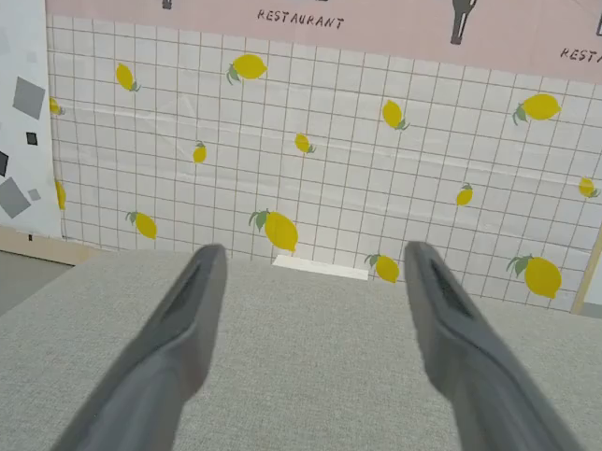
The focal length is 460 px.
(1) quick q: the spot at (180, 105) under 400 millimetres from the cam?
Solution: no
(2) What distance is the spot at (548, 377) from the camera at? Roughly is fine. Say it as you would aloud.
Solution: three hundred eighty-three millimetres
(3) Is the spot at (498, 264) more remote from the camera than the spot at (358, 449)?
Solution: yes
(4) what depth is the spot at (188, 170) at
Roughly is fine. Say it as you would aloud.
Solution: one thousand seventy-two millimetres
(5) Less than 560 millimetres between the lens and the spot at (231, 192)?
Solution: no
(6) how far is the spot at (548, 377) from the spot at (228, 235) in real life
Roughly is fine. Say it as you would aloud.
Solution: eight hundred thirty-two millimetres
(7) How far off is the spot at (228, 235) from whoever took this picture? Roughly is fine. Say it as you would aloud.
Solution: one thousand one hundred thirteen millimetres
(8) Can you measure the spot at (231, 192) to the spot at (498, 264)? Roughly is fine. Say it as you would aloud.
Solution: six hundred thirty-one millimetres
